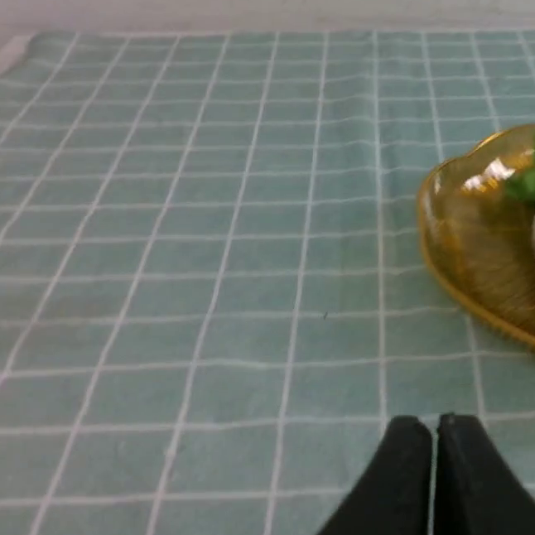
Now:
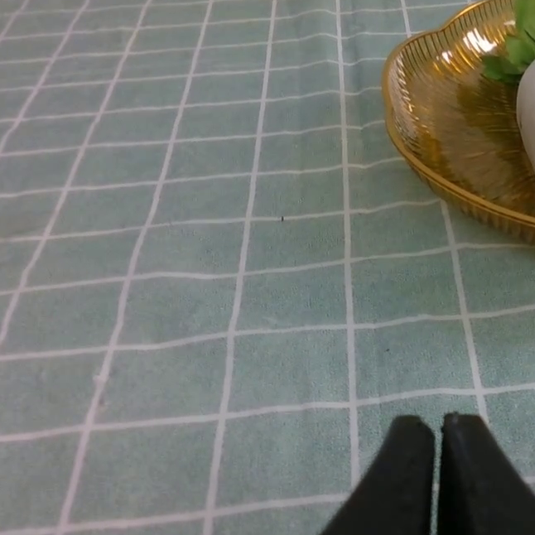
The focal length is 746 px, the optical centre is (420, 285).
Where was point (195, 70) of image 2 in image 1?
[250, 169]
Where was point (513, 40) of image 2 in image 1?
[532, 172]
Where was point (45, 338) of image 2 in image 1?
[121, 414]
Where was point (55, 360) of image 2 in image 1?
[129, 435]
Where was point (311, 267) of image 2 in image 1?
[351, 363]
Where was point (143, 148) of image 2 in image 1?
[205, 242]
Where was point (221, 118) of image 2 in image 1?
[274, 216]
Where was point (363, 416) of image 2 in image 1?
hidden
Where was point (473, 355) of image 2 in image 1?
hidden
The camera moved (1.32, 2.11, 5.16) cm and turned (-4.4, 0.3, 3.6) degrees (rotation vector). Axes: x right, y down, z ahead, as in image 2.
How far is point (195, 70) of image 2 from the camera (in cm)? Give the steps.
Match in image 1: (250, 169)
Lens distortion: small
Without the rotation = (250, 169) rotated by (4.4, -0.3, -3.6) degrees = (235, 121)
Disparity in y = 121 - 70 = 51 px
Pixels from centre = 121 - 285 = -164 px
Depth = (focal length × move down - pixels from centre × move ahead) / disparity = (746 × 2.11 - (-164) × 5.16) / 51 = (1574.06 - (-846.24)) / 51 = 2420.3 / 51 = 47.5 cm
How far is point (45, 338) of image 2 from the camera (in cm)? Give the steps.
Match in image 1: (121, 414)
Lens distortion: small
Without the rotation = (121, 414) rotated by (4.4, -0.3, -3.6) degrees = (127, 374)
Disparity in x = 127 - 45 = 82 px
Pixels from centre = 127 - 420 = -293 px
Depth = (focal length × move right - pixels from centre × move ahead) / disparity = (746 × 1.32 - (-293) × 5.16) / 82 = (984.72 - (-1511.88)) / 82 = 2496.6 / 82 = 30.4 cm
